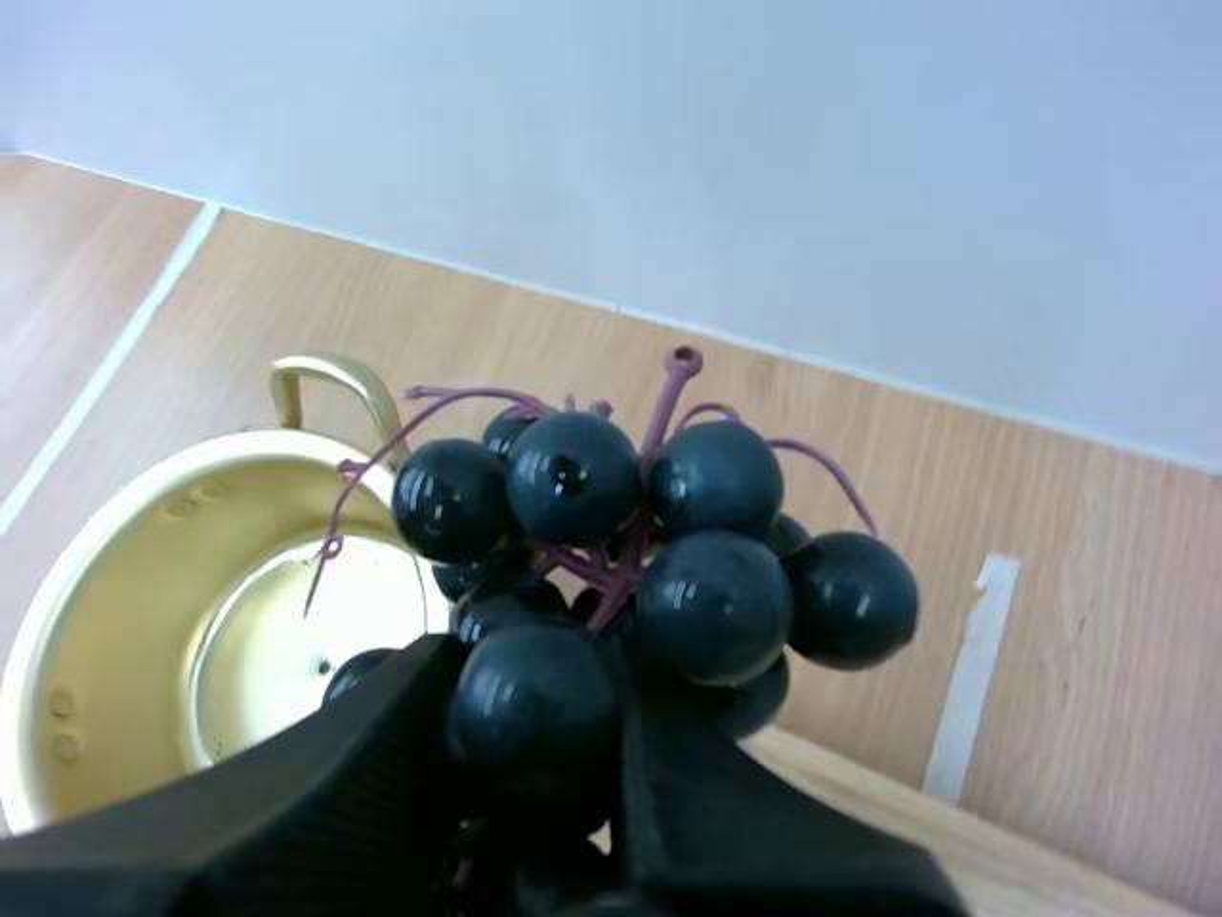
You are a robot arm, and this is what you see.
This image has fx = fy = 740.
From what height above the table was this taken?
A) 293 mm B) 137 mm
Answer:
A)
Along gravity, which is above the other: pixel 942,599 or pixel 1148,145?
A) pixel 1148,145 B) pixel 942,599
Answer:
A)
